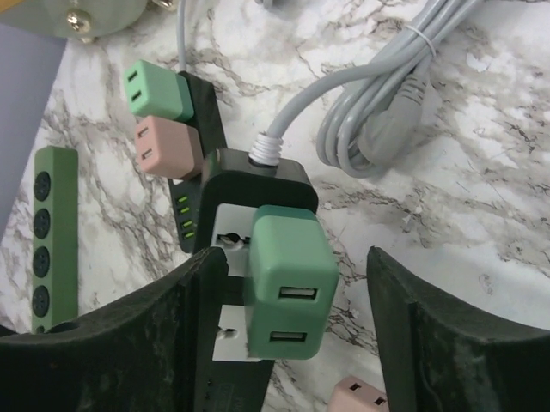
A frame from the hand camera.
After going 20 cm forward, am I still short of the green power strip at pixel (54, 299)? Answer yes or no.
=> No
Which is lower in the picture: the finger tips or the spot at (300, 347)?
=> The spot at (300, 347)
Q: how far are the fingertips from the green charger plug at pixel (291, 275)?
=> About 1.8 cm
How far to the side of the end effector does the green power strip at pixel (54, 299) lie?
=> Left by 28.1 cm
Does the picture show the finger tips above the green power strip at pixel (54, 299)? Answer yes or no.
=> Yes
